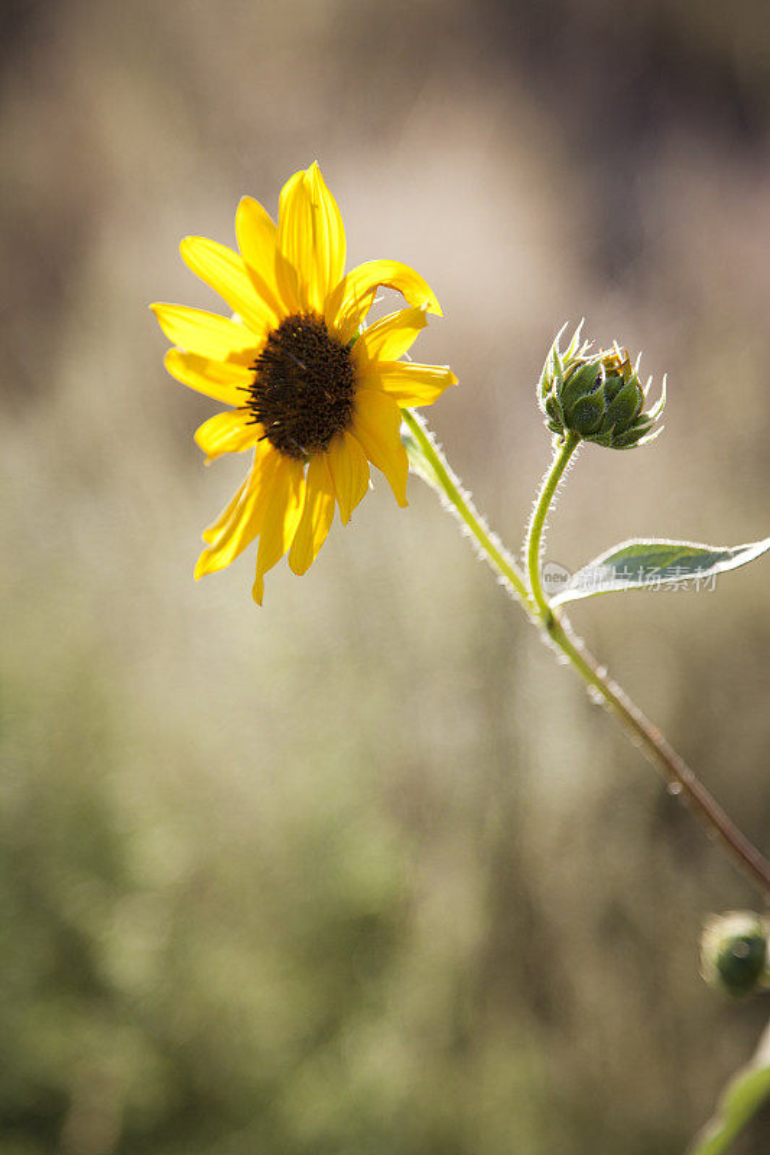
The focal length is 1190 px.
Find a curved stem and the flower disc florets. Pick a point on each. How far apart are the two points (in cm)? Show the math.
Curved stem: pixel (577, 648), depth ≈ 20.9 cm
Flower disc florets: pixel (302, 386), depth ≈ 21.7 cm
Gap across the image ≈ 6.8 cm
Depth gap = 21.7 − 20.9 = 0.8 cm
Total distance = √(gap across the image² + depth gap²) = √(6.8² + 0.8²) = 6.8 cm
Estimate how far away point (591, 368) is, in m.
0.203
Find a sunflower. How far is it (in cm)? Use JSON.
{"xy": [299, 376], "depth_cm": 21.7}
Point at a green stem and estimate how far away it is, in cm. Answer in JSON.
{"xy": [467, 510], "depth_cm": 20.4}
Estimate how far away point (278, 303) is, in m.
0.217
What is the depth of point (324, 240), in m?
0.208
